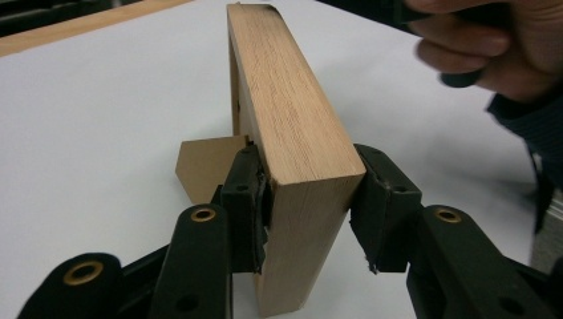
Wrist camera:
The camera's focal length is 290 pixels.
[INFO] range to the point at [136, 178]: 216 mm.
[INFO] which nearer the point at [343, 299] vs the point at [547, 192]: The point at [343, 299].
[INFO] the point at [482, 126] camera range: 297 mm.
